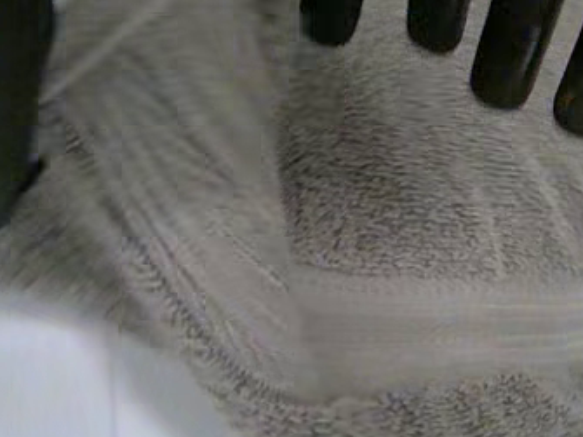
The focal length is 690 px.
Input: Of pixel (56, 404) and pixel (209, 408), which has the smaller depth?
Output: pixel (56, 404)
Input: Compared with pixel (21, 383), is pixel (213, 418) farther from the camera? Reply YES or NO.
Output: YES
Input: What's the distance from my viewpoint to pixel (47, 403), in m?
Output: 0.14
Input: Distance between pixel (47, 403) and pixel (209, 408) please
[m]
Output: 0.04
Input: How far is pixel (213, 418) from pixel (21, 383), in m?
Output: 0.05
